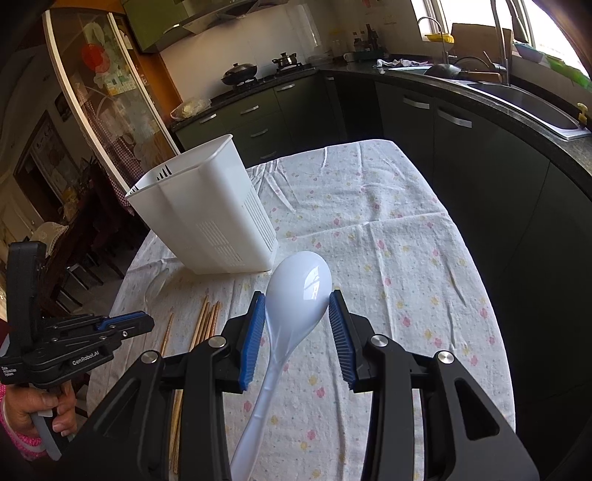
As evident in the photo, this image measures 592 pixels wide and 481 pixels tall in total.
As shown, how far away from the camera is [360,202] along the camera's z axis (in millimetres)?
316

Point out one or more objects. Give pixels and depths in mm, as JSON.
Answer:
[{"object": "white spoon", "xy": [296, 289], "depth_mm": 129}]

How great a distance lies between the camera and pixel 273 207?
371 millimetres

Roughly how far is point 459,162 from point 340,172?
41.0 cm

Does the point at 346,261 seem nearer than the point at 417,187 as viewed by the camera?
Yes

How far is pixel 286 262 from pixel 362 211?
0.196m

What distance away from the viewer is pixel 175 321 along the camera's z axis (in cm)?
27.2

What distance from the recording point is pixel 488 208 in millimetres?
424

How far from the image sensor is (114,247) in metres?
2.199

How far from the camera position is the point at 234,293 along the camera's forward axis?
0.274 m

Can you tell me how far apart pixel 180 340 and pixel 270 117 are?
179.0 centimetres

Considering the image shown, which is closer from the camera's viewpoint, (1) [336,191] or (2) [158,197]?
(2) [158,197]

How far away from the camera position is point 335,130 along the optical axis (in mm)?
1785

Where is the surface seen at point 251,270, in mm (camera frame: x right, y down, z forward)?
(-53, 32, 283)

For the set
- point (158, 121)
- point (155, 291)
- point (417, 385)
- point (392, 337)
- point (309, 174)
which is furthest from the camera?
point (158, 121)

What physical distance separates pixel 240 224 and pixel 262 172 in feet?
0.948

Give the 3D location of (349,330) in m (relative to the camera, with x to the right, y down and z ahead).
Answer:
(0.022, 0.034, 0.085)

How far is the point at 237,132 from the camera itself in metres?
1.670
